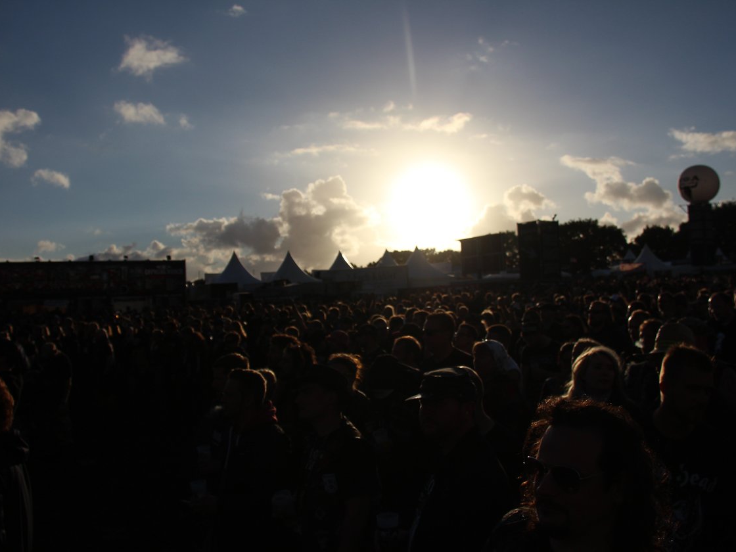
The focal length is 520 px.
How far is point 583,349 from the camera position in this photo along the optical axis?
13.1 feet

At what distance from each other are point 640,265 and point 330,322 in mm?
36036

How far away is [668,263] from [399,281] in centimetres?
3057

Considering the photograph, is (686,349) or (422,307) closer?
(686,349)

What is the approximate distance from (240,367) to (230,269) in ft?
122

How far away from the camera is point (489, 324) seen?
8093mm

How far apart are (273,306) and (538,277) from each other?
17662 millimetres

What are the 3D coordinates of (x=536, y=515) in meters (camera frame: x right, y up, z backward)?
(0.47, -0.67, -1.47)

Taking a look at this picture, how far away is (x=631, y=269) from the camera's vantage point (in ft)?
133

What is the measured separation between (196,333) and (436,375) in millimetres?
7785

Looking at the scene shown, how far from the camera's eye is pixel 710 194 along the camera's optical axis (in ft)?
119

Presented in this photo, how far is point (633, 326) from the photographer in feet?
22.0

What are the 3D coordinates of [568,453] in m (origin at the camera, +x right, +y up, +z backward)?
(0.53, -0.46, -1.37)

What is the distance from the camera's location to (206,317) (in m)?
14.7

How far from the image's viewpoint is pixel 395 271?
29.2m

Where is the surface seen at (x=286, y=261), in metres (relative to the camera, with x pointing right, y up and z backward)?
(-5.81, 1.06, -37.11)

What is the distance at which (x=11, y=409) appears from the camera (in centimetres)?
265

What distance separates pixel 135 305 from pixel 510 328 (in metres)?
39.9

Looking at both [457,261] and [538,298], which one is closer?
[538,298]

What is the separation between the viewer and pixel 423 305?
591 inches

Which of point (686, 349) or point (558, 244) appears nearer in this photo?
point (686, 349)

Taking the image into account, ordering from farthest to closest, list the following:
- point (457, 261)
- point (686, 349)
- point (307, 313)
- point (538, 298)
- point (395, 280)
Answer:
1. point (457, 261)
2. point (395, 280)
3. point (538, 298)
4. point (307, 313)
5. point (686, 349)

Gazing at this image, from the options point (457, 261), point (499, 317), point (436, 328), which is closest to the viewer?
point (436, 328)
